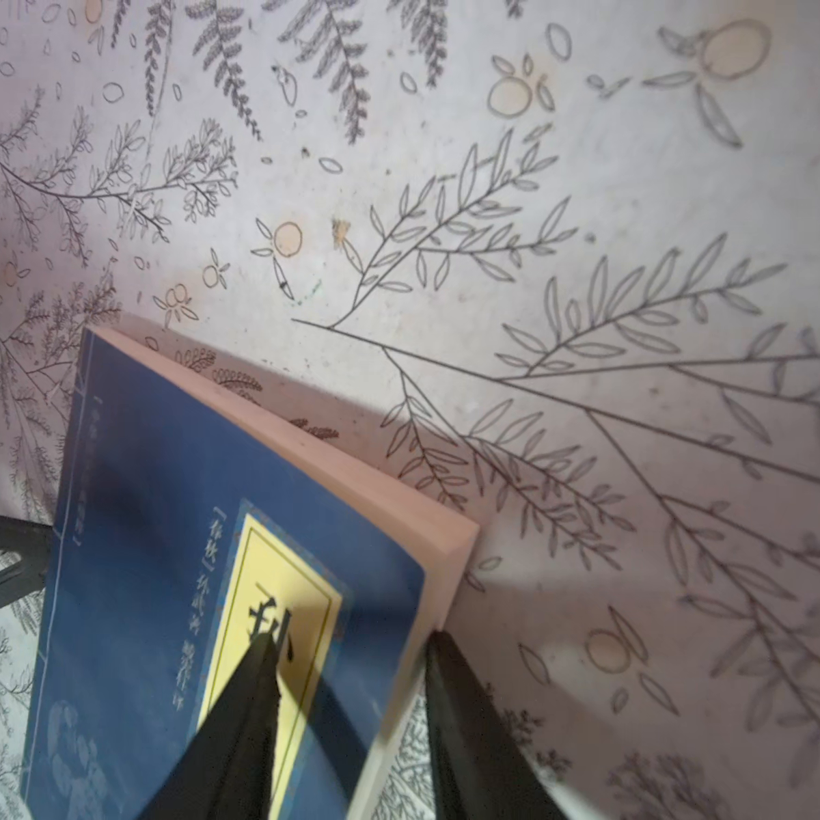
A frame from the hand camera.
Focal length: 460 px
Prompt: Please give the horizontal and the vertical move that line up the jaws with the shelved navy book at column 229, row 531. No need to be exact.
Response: Translate 0.03 m left and 0.02 m up.

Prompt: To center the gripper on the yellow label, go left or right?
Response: Pretty sure it's left.

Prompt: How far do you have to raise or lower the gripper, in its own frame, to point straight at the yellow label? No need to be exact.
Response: Moving 0.01 m up aligns it.

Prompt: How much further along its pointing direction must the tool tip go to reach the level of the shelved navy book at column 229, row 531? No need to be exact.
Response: Approx. 0.02 m.

